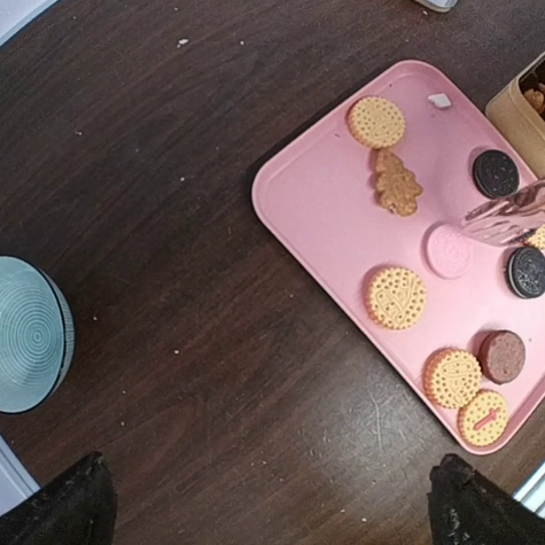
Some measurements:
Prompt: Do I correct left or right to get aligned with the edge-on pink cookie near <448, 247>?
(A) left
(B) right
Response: B

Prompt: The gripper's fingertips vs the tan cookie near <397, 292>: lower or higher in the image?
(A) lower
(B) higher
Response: A

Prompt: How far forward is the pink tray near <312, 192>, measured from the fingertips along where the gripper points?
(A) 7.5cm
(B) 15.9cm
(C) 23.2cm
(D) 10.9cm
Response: C

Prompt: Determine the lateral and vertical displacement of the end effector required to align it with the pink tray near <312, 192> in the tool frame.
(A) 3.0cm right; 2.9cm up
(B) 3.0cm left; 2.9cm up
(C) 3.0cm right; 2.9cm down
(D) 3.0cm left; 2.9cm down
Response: A

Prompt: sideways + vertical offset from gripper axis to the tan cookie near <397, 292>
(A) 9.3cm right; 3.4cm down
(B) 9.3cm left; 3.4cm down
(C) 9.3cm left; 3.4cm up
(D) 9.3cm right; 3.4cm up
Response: A

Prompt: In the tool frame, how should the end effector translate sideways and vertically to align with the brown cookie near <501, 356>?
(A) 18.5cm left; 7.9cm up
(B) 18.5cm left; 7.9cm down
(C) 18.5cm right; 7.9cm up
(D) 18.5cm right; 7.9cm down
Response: D

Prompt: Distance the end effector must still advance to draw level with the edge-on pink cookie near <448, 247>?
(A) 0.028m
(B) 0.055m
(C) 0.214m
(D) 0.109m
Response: C

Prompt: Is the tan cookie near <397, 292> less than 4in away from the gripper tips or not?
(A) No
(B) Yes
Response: A

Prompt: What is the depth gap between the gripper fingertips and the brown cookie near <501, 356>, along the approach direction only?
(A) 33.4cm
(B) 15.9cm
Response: B

